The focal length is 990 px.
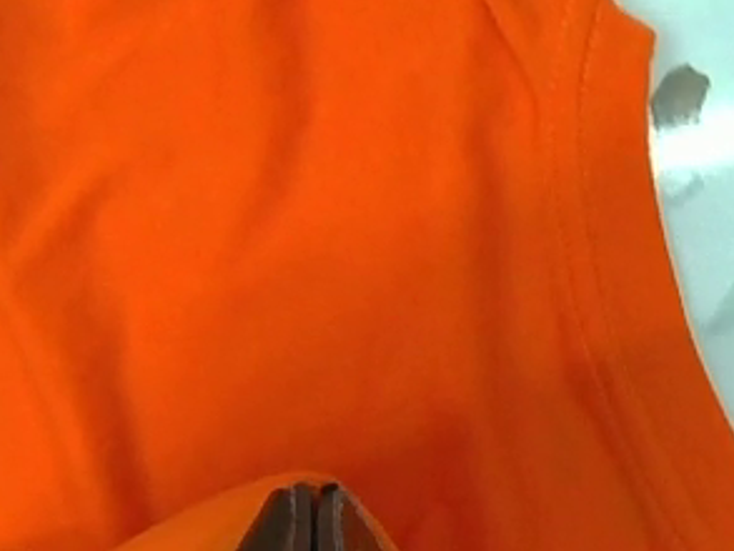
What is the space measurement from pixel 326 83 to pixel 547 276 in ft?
0.273

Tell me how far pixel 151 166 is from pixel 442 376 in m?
0.107

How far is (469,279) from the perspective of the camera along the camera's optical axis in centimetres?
28.4

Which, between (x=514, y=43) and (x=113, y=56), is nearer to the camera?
(x=514, y=43)

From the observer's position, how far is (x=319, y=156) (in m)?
0.290

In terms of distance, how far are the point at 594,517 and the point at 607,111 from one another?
11.3cm

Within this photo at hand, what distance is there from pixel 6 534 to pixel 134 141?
137 millimetres

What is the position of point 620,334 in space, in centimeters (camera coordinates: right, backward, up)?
(7.0, -27.7, -1.7)

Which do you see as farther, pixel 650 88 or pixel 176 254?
pixel 176 254

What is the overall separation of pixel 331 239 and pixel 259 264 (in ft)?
0.076

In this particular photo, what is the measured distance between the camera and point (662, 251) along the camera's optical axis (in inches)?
10.73

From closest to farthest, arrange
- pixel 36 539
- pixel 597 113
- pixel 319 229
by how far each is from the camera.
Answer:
pixel 597 113, pixel 319 229, pixel 36 539

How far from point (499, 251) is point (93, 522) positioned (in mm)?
154

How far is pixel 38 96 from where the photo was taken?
0.303 m

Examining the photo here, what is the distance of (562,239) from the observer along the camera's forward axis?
0.277 meters

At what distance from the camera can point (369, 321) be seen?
0.290m

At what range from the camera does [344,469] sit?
0.962 ft

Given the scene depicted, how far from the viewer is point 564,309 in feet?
0.917

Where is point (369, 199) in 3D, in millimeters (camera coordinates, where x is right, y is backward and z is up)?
(0, -288, 21)

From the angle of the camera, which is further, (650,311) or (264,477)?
(264,477)

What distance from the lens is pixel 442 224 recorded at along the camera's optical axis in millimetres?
284

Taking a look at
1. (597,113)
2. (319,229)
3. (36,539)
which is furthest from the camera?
(36,539)

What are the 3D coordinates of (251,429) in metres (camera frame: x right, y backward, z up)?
(-0.035, -0.297, -0.047)
